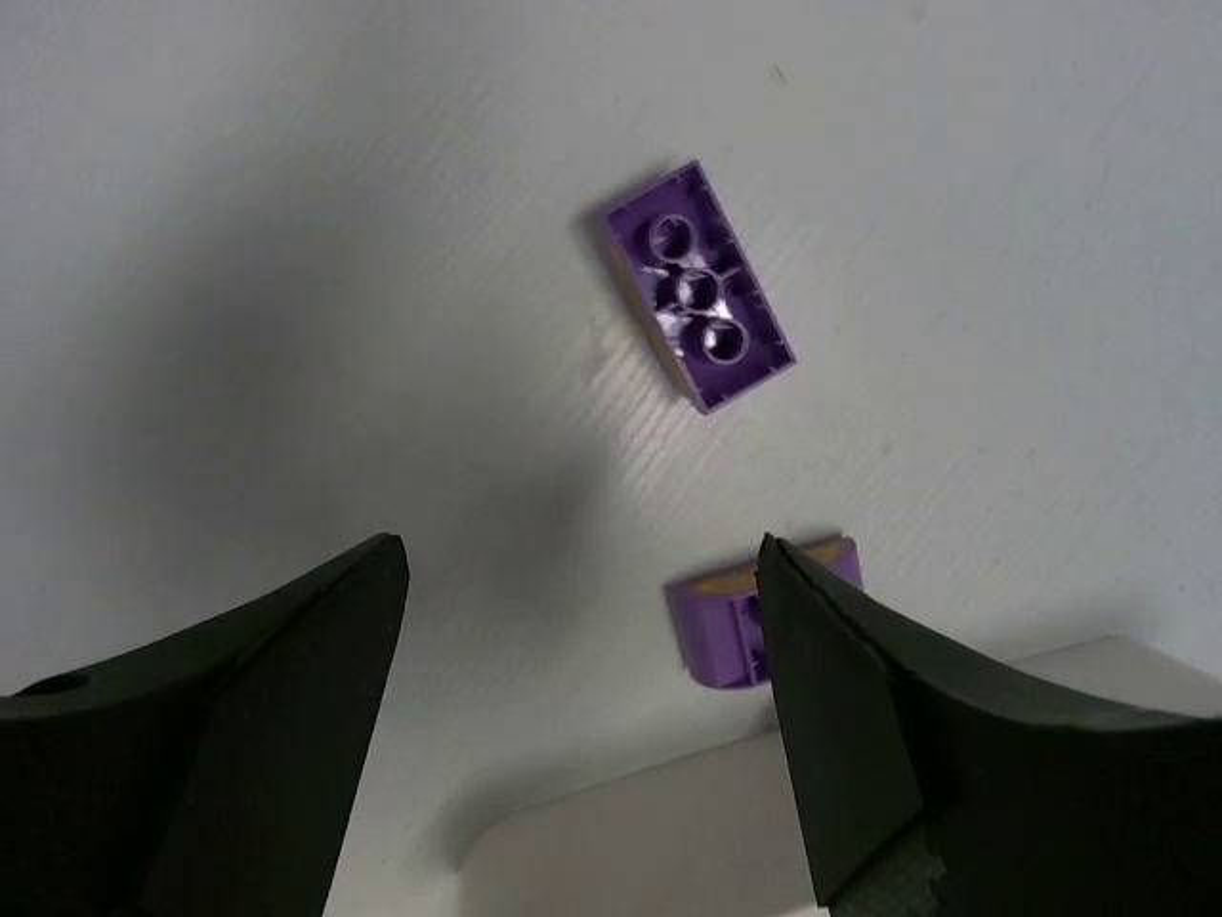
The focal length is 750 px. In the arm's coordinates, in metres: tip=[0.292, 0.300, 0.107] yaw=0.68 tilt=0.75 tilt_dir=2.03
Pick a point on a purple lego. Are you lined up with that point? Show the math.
Purple lego: at (711, 323)
Going straight down, the gripper lands at: (534, 480)
Gap right in the picture: about 0.048 m
Gap up in the picture: about 0.048 m
Picture right, in the arm's axes = (cos(yaw), sin(yaw)) = (cos(0.68), sin(0.68)) = (0.778, 0.629)
Picture up, in the arm's axes = (-sin(yaw), cos(yaw)) = (-0.629, 0.778)
Move = gap right * picture right + gap up * picture up = 0.048 * (0.778, 0.629) + 0.048 * (-0.629, 0.778) = (0.007, 0.068) m
Target = tip + move = (0.292, 0.300) + (0.007, 0.068) = (0.299, 0.368) m
Length of the move = sqrt(0.007^2 + 0.068^2) = 0.068 m
Lined up (within 0.02 m)? 0.068 >= 0.02, so no
